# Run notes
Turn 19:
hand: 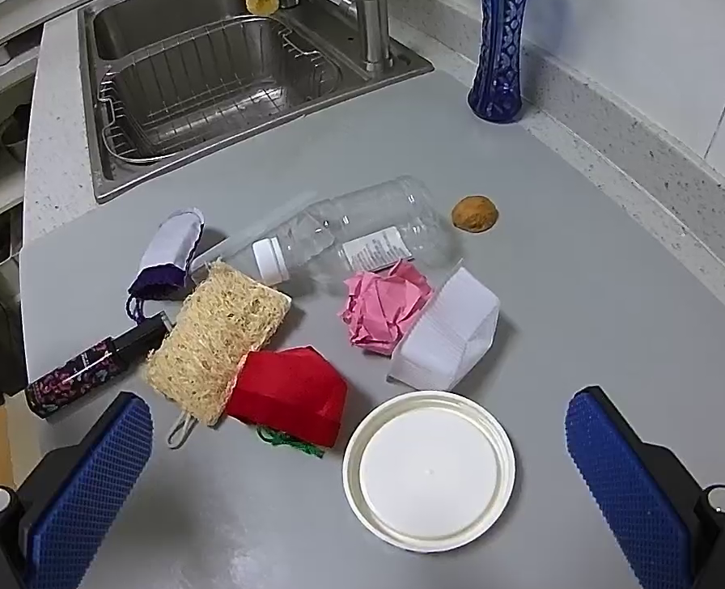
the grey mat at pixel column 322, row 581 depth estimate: 24.6 cm
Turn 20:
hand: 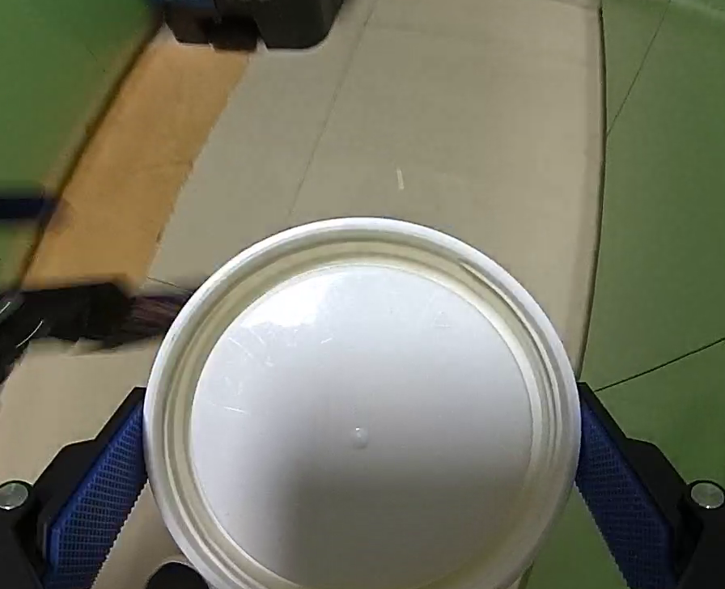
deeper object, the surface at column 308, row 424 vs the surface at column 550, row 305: the surface at column 550, row 305
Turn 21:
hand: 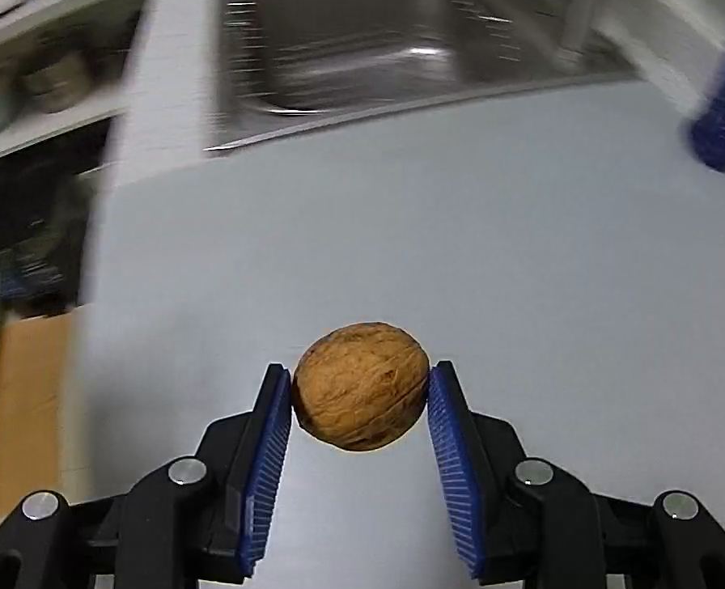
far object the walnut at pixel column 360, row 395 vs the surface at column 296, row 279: the surface at column 296, row 279
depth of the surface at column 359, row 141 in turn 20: 78.1 cm
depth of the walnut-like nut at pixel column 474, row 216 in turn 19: 37.7 cm
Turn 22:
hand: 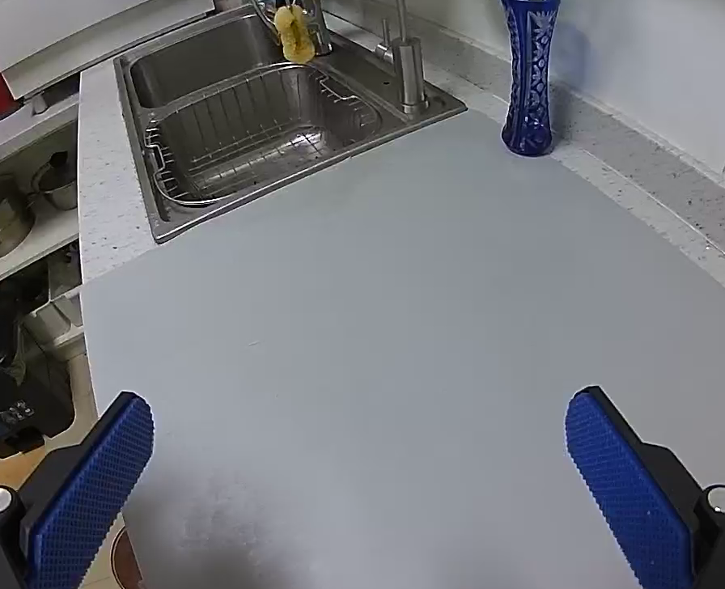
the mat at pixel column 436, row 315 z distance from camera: 38.5 cm
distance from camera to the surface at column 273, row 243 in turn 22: 46.5 cm
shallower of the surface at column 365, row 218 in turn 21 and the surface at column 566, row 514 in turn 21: the surface at column 566, row 514 in turn 21
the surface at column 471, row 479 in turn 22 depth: 29.7 cm
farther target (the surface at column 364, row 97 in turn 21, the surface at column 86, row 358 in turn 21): the surface at column 364, row 97 in turn 21
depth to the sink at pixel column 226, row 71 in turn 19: 72.8 cm
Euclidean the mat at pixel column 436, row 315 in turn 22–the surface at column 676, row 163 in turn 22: 26.7 cm
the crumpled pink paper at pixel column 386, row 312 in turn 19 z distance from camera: 30.8 cm
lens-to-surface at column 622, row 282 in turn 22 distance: 37.6 cm
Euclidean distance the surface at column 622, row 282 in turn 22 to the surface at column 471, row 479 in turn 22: 20.9 cm
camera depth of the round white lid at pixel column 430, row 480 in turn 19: 27.0 cm
